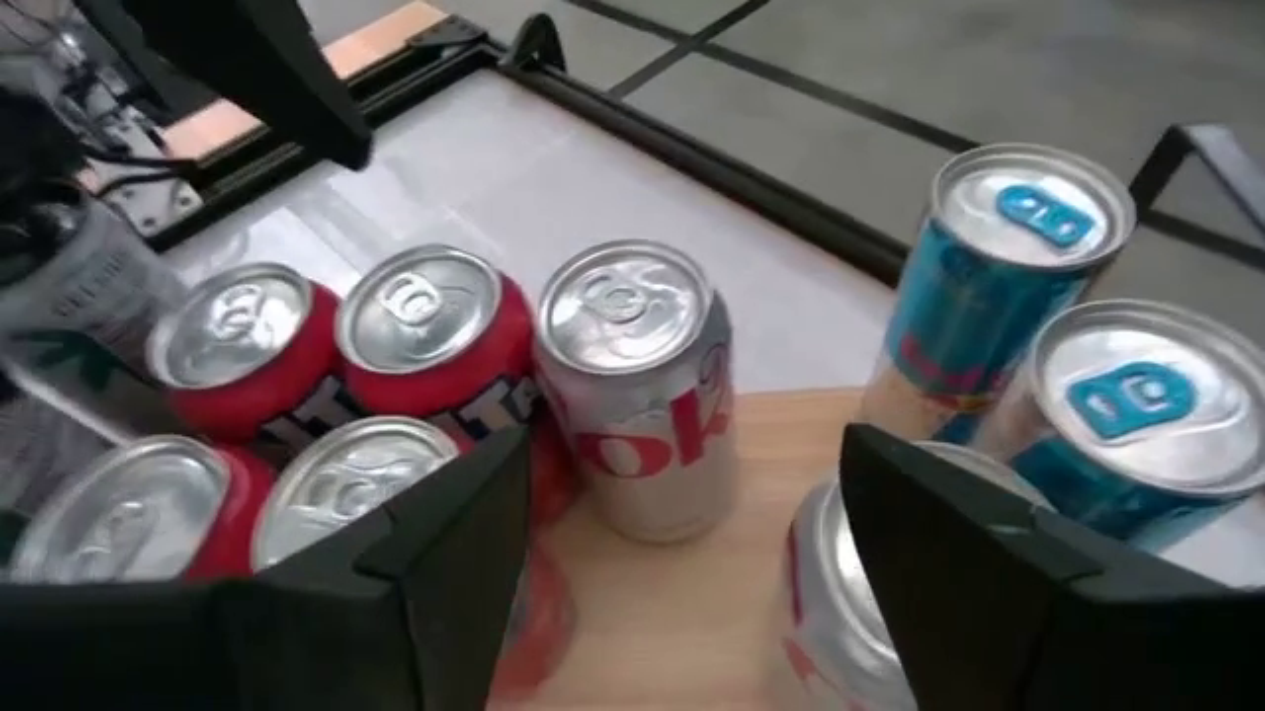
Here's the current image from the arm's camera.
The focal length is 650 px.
gripper opening for the silver can	6.0 cm
